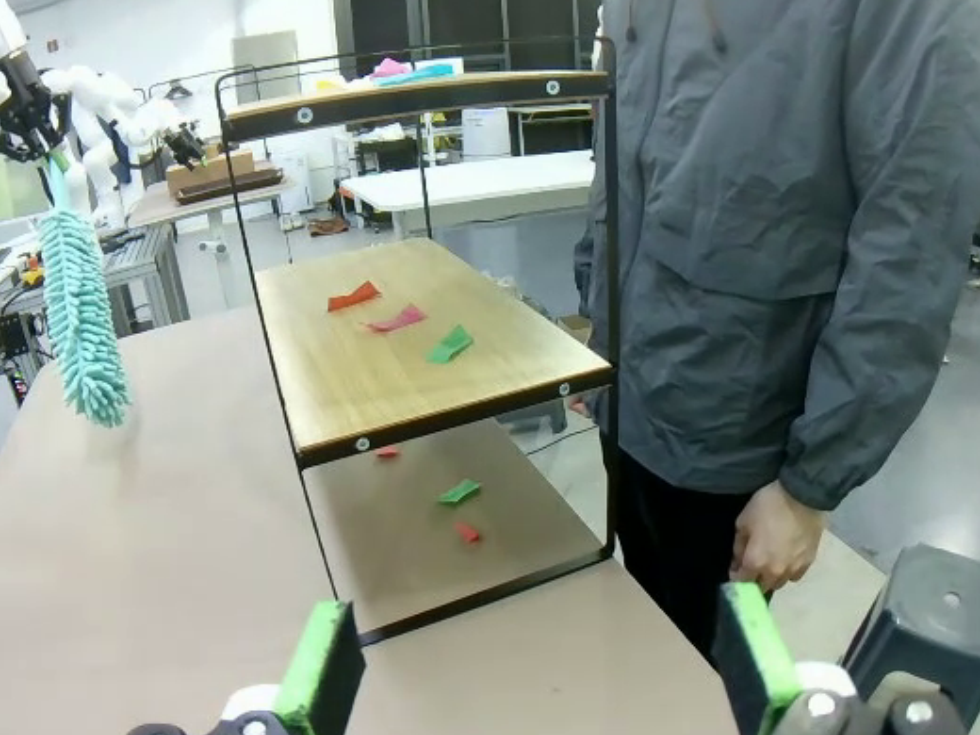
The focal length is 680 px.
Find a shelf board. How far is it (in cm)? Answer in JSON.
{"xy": [355, 383], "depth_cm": 43.6}
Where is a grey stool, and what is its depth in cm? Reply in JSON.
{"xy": [937, 624], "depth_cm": 90.6}
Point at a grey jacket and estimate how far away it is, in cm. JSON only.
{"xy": [807, 85], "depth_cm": 42.0}
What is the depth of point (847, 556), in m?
1.608
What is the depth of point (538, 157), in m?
2.424
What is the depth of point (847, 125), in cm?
42.1
